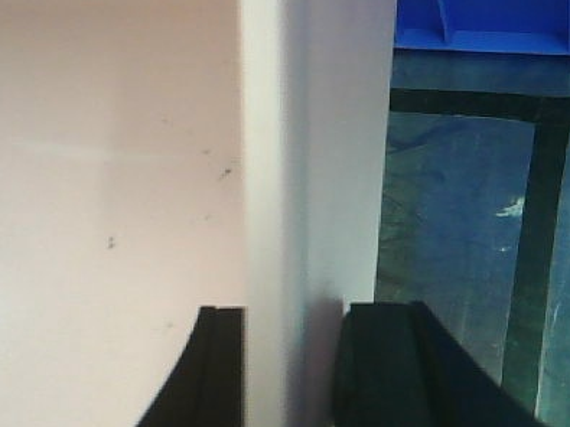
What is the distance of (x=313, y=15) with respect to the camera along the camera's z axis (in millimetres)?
91

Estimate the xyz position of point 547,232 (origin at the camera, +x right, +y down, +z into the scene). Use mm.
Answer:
(127, 9, 343)

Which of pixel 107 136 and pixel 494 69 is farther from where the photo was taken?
pixel 494 69

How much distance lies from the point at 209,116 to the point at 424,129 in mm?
217

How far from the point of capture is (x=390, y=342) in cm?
10.1

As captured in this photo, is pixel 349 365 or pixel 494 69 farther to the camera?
pixel 494 69

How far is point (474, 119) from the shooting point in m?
0.39

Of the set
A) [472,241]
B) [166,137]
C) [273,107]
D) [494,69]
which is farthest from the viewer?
[494,69]

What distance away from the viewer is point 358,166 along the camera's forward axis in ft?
0.45

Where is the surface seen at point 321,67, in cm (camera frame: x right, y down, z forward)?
(0.5, -2.0, 9.7)

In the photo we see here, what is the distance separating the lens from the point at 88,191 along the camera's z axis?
207 mm

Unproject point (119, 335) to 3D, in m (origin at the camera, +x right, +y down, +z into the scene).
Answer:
(-0.047, 0.035, 0.209)

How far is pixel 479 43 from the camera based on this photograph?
1.297 ft

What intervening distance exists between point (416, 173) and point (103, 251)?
0.21 metres

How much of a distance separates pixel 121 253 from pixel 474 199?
21.4 centimetres

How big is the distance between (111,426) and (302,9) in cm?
16.1

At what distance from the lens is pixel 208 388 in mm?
87

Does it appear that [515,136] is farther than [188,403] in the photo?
Yes

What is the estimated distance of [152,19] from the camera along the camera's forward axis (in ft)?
0.65

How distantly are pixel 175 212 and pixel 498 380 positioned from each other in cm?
18.7

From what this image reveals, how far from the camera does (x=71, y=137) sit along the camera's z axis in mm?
207

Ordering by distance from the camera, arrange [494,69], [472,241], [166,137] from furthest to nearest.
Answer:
1. [494,69]
2. [472,241]
3. [166,137]

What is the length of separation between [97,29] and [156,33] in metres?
0.02
